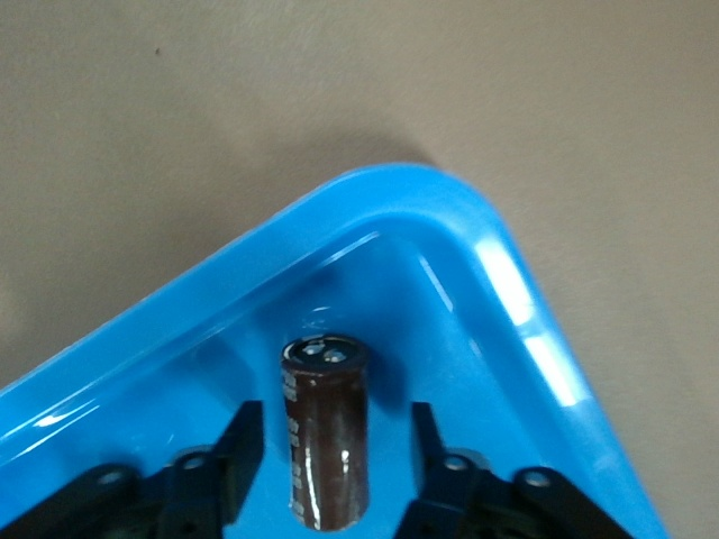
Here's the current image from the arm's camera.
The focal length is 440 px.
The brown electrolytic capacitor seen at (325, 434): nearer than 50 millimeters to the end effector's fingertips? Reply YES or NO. YES.
